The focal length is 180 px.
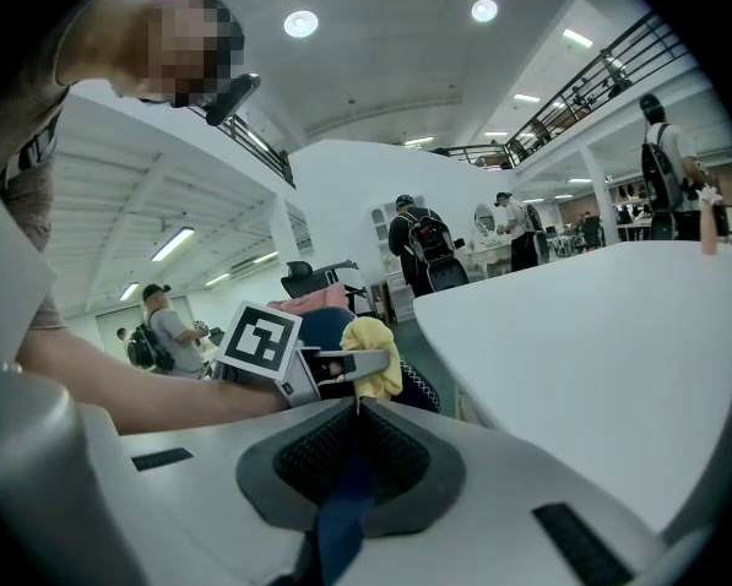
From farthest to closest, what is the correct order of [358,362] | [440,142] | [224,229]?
[440,142] > [224,229] > [358,362]

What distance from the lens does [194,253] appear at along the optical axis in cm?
288.9

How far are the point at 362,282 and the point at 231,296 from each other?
4.745 meters

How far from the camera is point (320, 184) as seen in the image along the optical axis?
3051mm

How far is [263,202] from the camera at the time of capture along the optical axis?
274.9 centimetres

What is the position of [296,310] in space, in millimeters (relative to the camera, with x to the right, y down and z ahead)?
(-505, 126, 1280)

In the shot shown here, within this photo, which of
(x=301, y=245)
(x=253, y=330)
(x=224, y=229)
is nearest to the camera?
(x=253, y=330)

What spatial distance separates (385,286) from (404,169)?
2145 mm

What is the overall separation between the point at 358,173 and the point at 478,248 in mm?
2507

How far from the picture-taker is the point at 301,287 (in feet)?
5.286

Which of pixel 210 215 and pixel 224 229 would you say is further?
pixel 224 229

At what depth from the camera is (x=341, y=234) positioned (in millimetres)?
3106

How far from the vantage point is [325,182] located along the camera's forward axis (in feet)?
9.977

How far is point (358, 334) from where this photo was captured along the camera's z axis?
0.244 metres

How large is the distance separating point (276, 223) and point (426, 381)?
2.764 meters

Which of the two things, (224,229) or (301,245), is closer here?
(224,229)

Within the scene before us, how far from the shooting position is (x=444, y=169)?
9.812ft

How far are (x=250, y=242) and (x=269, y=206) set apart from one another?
87.35 inches

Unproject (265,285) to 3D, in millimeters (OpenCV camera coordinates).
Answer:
(-2842, -249, 4845)

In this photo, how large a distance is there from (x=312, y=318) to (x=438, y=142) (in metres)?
9.179

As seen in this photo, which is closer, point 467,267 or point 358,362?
point 358,362

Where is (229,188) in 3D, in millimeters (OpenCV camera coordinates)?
(-1856, -1478, 2024)

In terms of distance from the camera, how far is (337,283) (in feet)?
4.342
